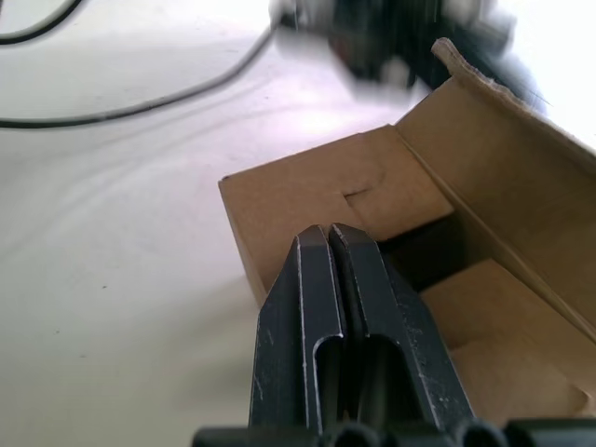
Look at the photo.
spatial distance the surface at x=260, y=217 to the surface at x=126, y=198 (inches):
4.6
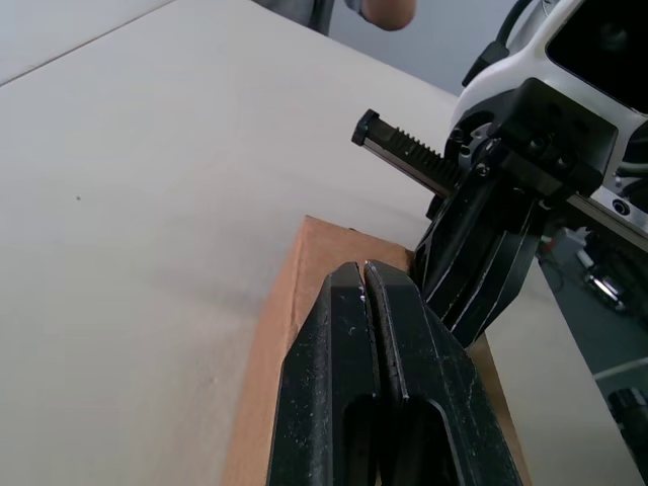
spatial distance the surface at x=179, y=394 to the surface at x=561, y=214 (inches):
5.4
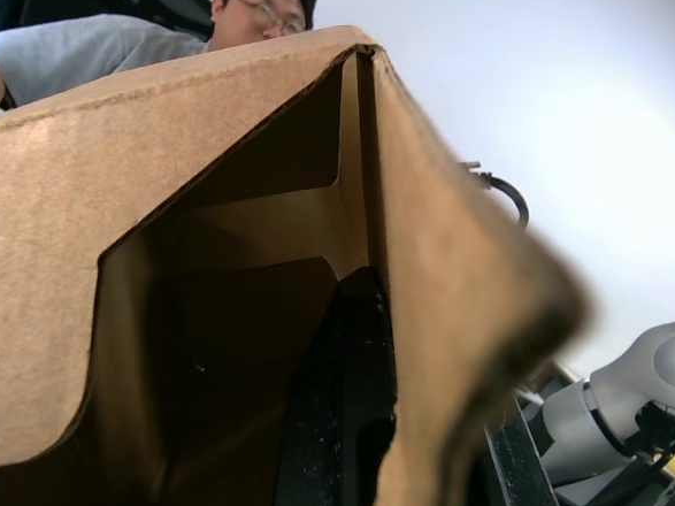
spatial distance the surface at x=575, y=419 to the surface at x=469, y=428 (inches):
14.2
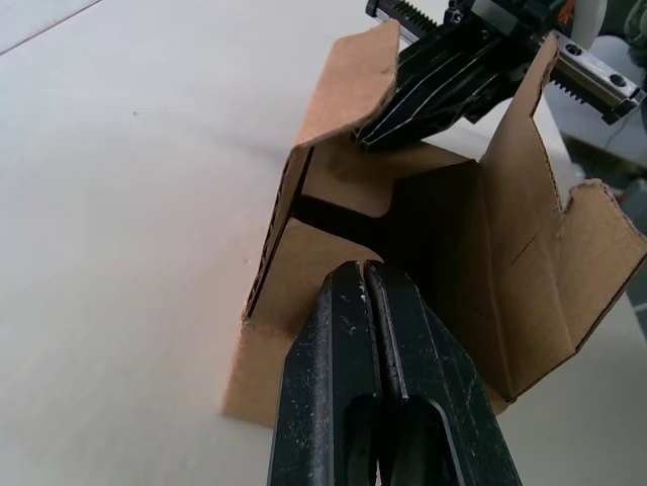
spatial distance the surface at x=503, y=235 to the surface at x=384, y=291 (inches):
2.0
